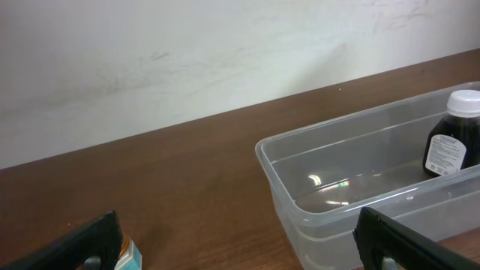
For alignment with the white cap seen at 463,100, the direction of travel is right.
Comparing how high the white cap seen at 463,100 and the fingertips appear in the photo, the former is higher.
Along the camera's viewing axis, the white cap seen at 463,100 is 25.8 cm out.
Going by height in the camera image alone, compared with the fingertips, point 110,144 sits higher.
